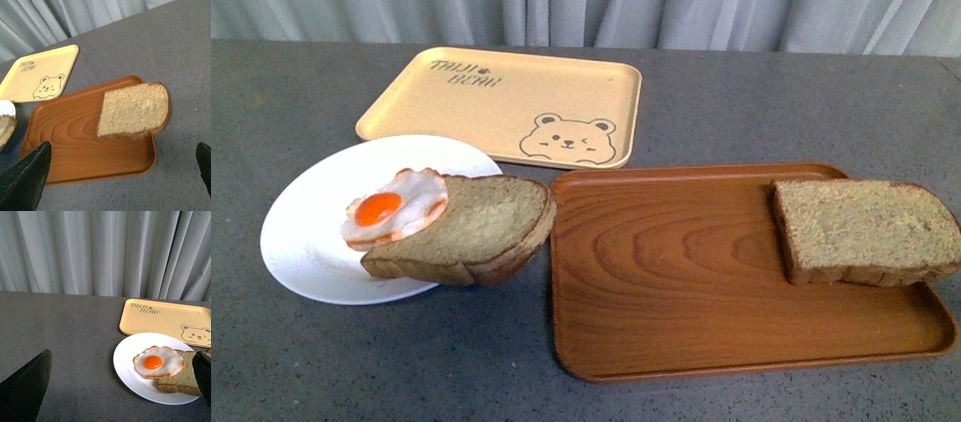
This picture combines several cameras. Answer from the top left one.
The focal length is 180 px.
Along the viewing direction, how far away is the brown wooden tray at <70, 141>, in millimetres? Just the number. 383
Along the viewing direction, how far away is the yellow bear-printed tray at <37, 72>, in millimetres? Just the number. 610
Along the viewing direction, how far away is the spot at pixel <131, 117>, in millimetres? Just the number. 316
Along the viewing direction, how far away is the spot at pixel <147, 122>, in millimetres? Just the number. 296
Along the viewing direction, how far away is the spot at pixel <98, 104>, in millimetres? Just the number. 409
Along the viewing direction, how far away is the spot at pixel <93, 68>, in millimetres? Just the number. 499
